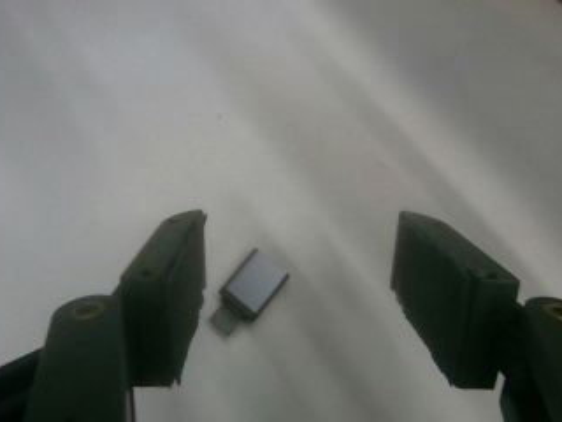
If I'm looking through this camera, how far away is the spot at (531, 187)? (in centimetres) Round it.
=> 15 cm
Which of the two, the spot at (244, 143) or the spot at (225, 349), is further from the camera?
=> the spot at (244, 143)
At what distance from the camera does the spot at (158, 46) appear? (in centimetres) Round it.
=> 15 cm
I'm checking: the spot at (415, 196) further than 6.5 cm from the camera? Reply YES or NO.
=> YES
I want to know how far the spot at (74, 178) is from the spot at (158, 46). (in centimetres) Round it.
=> 6 cm
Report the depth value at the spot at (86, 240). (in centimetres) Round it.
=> 12 cm
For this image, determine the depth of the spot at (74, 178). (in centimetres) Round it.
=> 13 cm
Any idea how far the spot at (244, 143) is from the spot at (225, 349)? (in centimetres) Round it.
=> 7 cm
